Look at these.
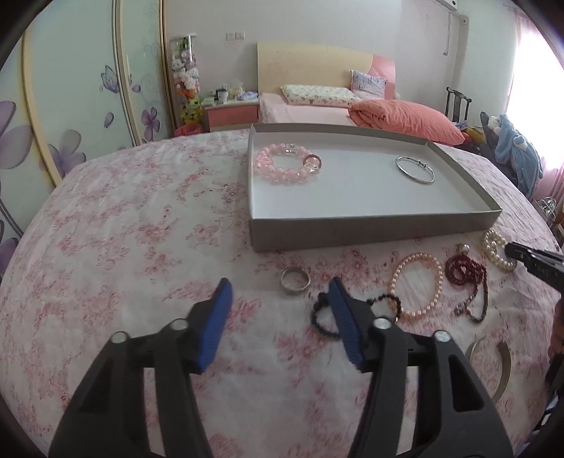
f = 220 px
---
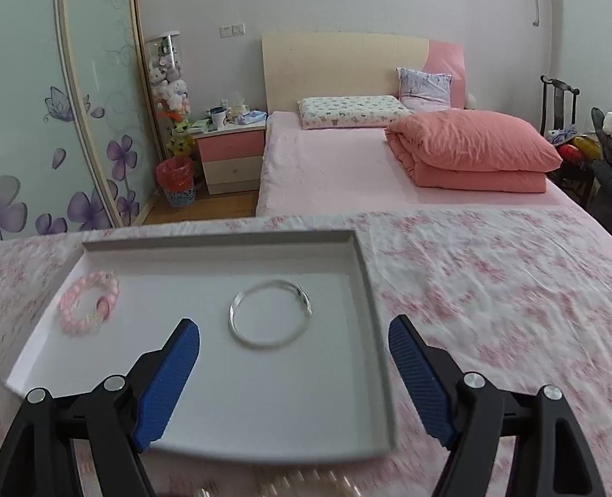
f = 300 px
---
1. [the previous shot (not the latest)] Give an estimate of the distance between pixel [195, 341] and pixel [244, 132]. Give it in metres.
0.360 metres
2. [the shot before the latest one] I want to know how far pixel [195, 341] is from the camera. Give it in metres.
0.068 metres
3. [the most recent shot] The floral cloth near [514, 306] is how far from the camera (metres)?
0.239 metres
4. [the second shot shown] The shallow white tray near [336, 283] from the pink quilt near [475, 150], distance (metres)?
0.963 metres
